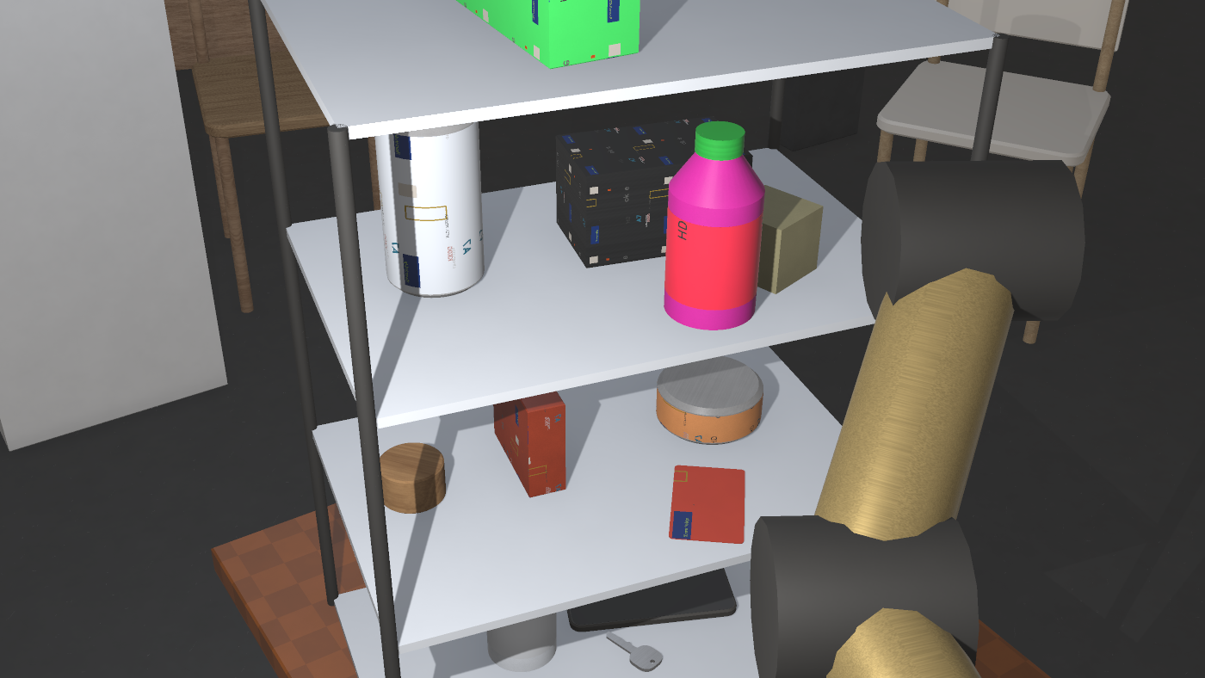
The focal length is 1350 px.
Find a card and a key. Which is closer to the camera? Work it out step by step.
Card: at (707, 504), depth ≈ 99.7 cm
Key: at (638, 654), depth ≈ 111.3 cm
Compare the depths: 99.7 < 111.3
Answer: card
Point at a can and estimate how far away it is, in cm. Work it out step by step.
Position in the image: (432, 209)
Edges: (381, 216), (481, 207)
Size in pixels = sqrt((481 - 381)^2 + (216 - 207)^2) = 100 px
Actual size ≈ 6.5 cm
Distance = focal length * actual size / size in pixels = 1350 * 6.5 / 100 = 87.8 cm
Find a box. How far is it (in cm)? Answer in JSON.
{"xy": [534, 440], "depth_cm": 97.6}
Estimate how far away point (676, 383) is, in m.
1.071
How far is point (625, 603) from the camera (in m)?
1.156
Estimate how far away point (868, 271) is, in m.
0.669
